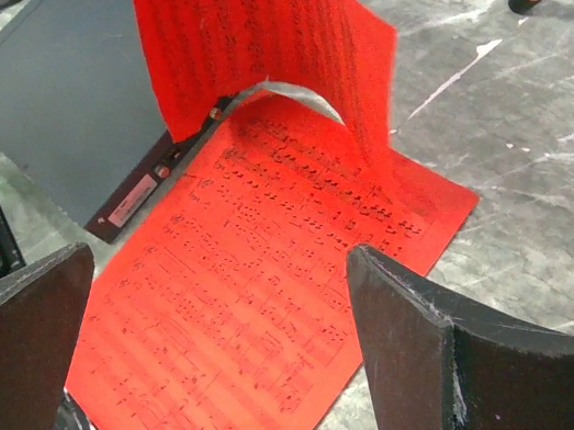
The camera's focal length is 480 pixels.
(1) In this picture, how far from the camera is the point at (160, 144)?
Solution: ~38.5 centimetres.
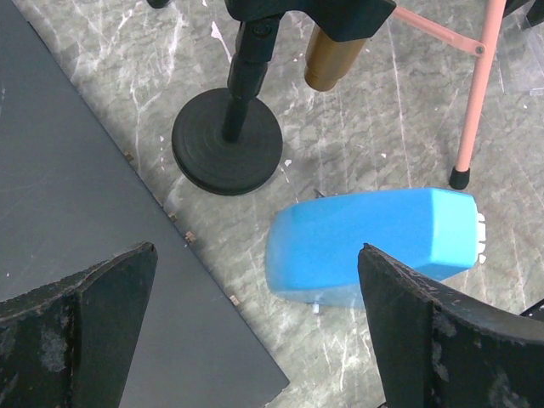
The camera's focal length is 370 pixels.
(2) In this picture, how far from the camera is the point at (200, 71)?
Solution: ~38.3 centimetres.
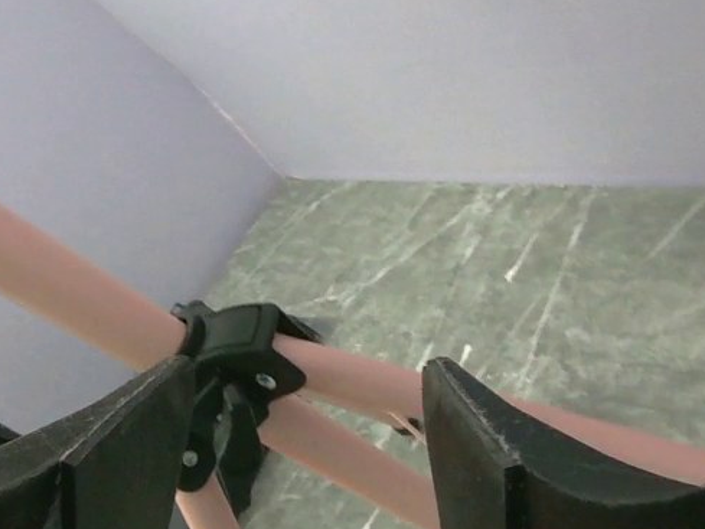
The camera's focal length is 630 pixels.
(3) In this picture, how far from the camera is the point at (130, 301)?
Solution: ~17.2 centimetres.
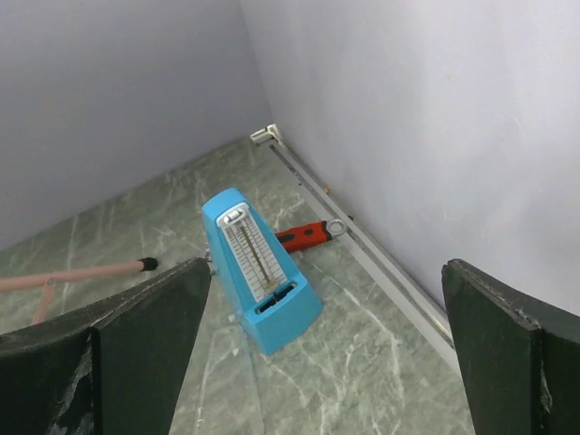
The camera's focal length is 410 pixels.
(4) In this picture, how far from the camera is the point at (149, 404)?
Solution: ~11.1 centimetres.
